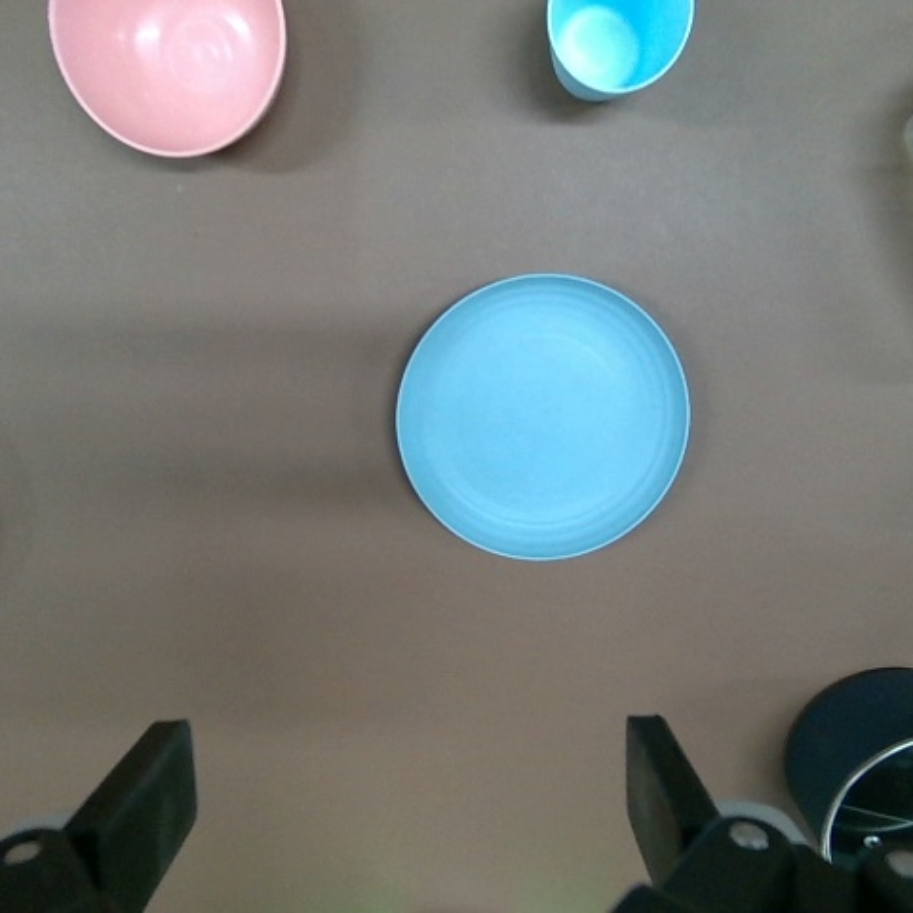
Question: Before approaching the blue plate at (543,400), how far must I move horizontally and vertically to be lined up, in inches?
Answer: Shift 2.8 in to the right and 2.3 in up.

Question: How far ahead, along the approach direction, is the blue plate at (543,400) from the gripper fingers, in inches?
Answer: The blue plate at (543,400) is 14.3 in ahead.

